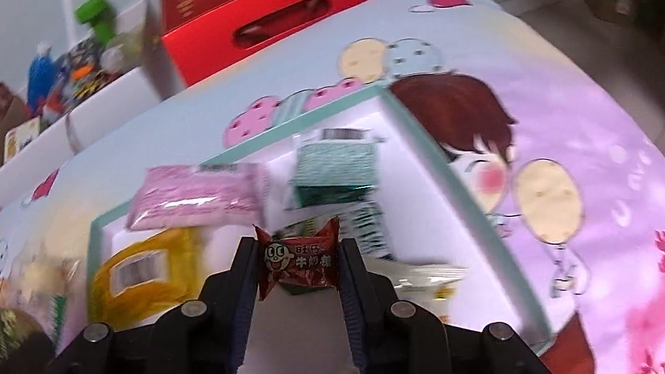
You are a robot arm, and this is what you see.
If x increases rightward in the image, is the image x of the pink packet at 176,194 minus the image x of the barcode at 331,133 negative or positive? Negative
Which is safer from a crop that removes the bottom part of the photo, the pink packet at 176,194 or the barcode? The barcode
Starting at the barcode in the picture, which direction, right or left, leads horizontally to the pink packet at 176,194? Left
